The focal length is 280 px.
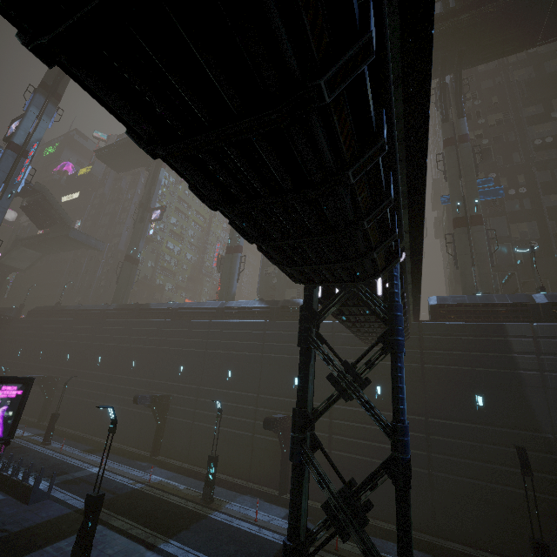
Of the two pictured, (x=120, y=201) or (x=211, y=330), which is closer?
(x=211, y=330)

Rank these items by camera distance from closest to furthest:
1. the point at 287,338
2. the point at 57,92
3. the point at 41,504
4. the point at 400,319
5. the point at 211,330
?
the point at 400,319
the point at 41,504
the point at 287,338
the point at 211,330
the point at 57,92

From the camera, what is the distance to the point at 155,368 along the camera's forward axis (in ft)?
91.9

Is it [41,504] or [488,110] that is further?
[488,110]

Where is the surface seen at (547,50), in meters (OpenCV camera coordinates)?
(32.43, -27.40, 33.53)

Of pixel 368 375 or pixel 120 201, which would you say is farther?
pixel 120 201

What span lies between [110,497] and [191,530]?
6006 mm

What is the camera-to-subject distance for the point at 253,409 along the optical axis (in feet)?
72.2

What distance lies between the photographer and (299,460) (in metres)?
7.34

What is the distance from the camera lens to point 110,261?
5431 centimetres

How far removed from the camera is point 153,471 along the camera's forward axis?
2061 cm

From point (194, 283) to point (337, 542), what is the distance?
6427cm

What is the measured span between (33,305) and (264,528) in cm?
7306

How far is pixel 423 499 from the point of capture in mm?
16156

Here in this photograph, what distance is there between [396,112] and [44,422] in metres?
43.7

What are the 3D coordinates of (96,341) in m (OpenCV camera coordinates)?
(-21.48, 7.43, 32.81)

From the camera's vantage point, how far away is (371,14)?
271 cm

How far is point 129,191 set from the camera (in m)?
60.5

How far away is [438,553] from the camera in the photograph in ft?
45.4

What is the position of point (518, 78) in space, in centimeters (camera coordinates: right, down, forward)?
(2911, -2425, 3381)

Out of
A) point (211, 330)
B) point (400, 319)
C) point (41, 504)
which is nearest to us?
point (400, 319)

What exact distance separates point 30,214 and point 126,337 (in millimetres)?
29022

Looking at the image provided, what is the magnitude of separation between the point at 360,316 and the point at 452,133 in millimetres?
26708
